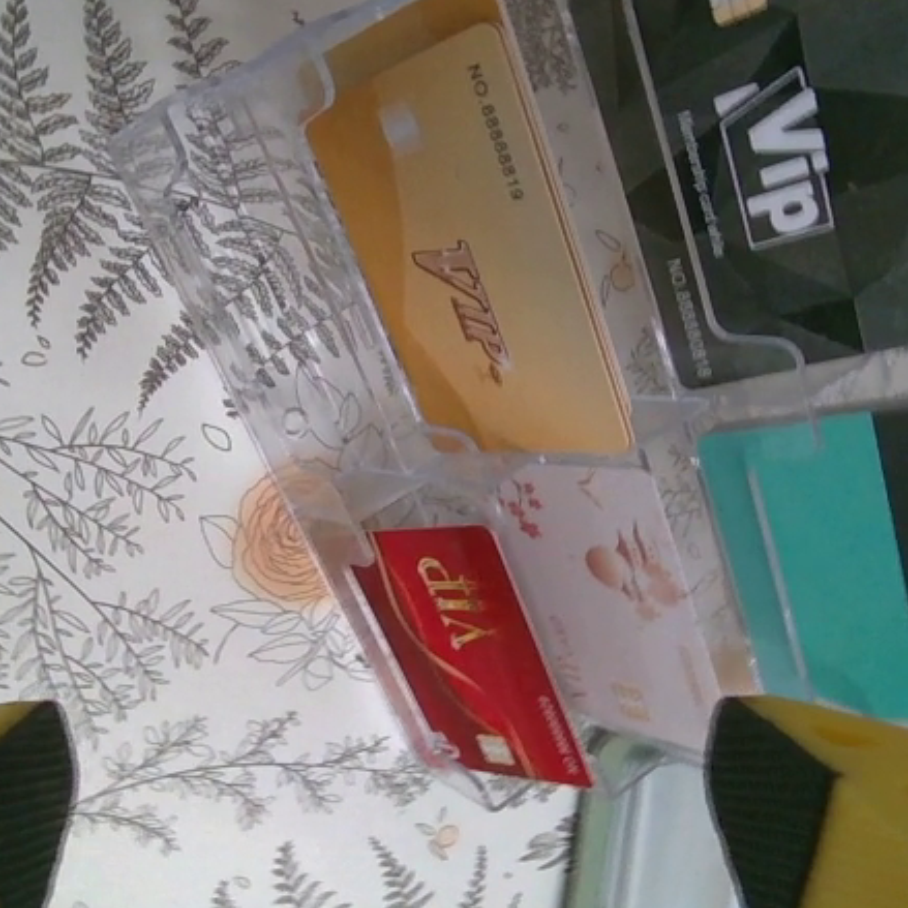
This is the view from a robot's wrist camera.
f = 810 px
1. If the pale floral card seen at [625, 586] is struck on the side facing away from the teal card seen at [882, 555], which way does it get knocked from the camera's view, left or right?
right
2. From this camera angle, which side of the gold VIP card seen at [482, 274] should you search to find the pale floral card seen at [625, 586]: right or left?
right
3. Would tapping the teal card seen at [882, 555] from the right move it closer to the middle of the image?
yes
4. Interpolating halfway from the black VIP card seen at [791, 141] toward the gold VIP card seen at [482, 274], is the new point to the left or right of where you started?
left
